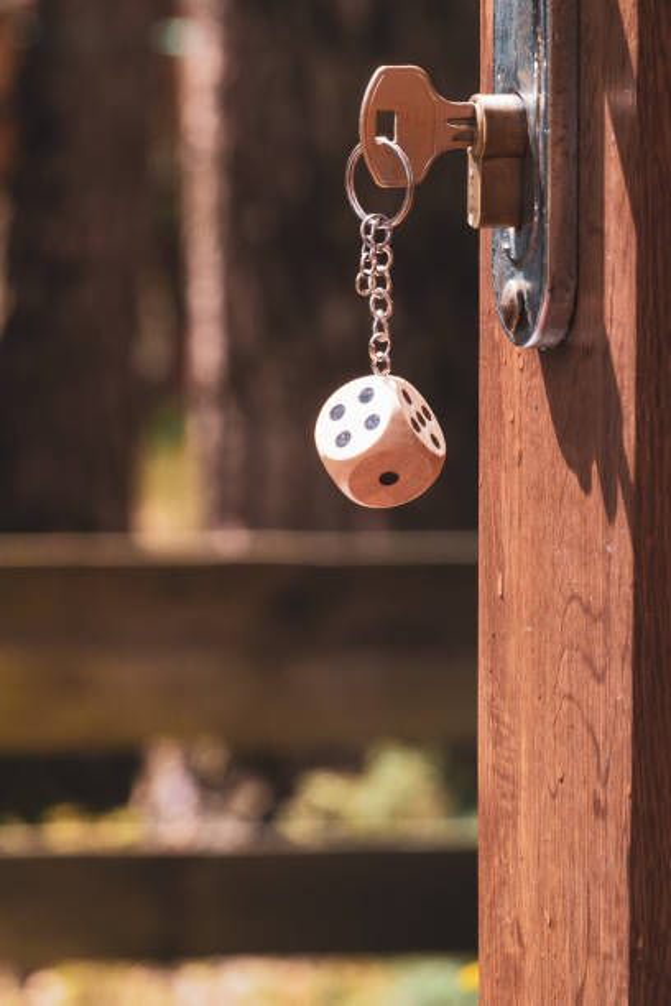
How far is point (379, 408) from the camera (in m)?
0.971
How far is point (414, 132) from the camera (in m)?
0.960
